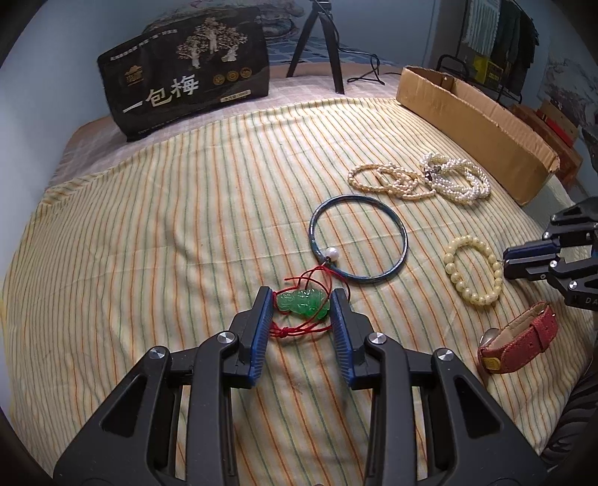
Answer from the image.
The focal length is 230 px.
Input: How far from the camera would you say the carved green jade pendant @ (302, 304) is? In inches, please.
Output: 4.9 inches
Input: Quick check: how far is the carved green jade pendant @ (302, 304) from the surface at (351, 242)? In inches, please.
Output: 2.1 inches
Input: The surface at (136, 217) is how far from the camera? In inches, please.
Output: 6.2 inches
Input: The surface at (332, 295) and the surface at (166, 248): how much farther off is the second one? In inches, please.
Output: 1.0 inches
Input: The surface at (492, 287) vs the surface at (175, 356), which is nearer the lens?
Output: The surface at (175, 356)
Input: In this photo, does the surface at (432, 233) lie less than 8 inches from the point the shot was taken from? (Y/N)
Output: Y
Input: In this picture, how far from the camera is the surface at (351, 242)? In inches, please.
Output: 5.9 inches
